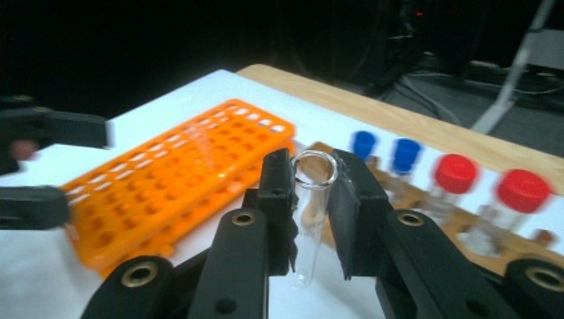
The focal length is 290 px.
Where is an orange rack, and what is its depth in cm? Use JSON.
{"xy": [144, 198], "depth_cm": 28.2}
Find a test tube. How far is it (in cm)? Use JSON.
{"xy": [311, 208], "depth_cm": 8.7}
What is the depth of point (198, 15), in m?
1.210
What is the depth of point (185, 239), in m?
0.290
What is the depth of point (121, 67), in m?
1.006
